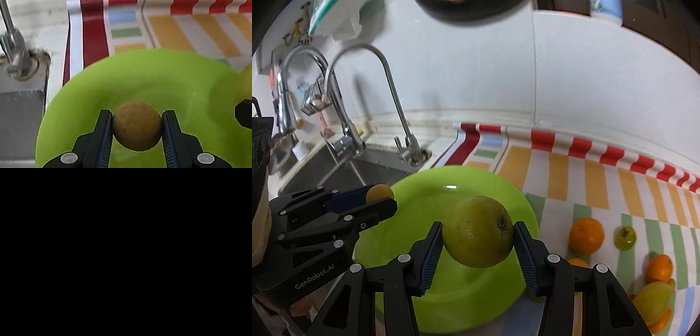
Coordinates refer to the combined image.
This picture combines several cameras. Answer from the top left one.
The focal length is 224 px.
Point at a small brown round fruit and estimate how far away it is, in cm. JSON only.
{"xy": [137, 130], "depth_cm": 10.6}
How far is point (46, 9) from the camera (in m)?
0.302
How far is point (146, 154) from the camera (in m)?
0.172
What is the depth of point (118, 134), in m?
0.109
